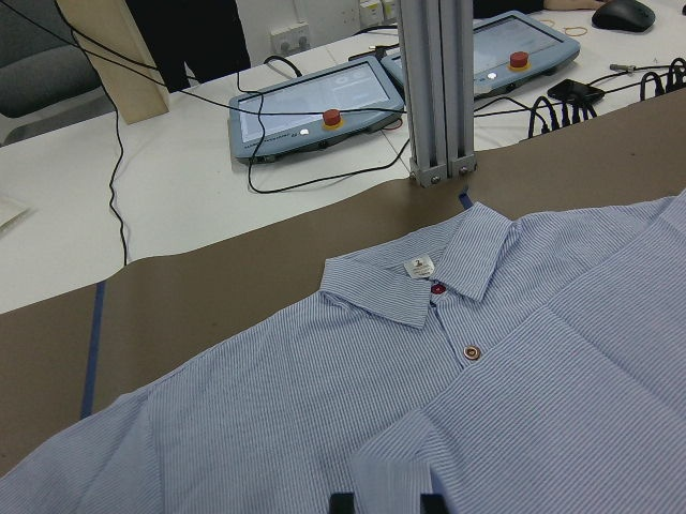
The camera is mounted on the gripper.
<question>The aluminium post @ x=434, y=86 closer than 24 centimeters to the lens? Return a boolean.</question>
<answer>False</answer>
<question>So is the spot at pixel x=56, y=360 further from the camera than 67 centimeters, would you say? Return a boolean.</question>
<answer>False</answer>
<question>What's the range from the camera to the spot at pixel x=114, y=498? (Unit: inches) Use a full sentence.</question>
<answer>In camera coordinates, the spot at pixel x=114, y=498 has a depth of 14.4 inches.</answer>
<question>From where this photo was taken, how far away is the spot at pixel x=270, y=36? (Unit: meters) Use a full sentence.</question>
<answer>The spot at pixel x=270, y=36 appears at a camera distance of 2.247 meters.</answer>
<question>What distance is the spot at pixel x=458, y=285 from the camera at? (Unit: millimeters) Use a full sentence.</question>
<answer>The spot at pixel x=458, y=285 lies at roughly 435 millimeters from the camera.</answer>
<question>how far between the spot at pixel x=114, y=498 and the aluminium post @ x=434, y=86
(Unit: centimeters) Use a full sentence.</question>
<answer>The actual distance between the spot at pixel x=114, y=498 and the aluminium post @ x=434, y=86 is close to 43.7 centimeters.</answer>
